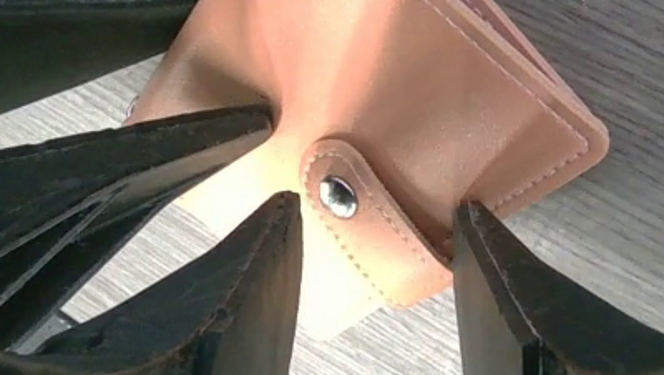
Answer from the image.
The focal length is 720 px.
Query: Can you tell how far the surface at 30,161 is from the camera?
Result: approximately 12.0cm
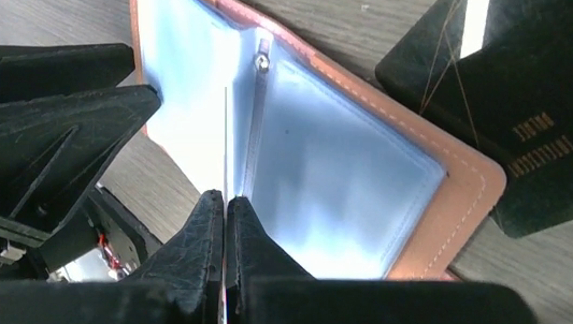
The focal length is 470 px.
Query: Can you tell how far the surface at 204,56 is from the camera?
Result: approximately 16.2cm
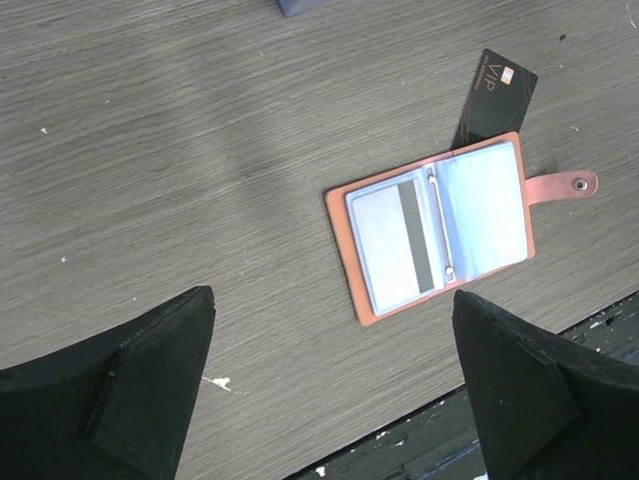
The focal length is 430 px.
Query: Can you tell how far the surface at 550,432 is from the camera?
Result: approximately 7.8cm
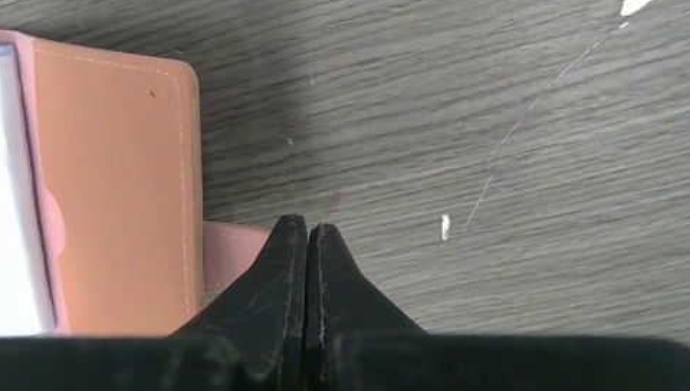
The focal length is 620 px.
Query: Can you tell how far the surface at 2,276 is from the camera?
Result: approximately 19.1cm
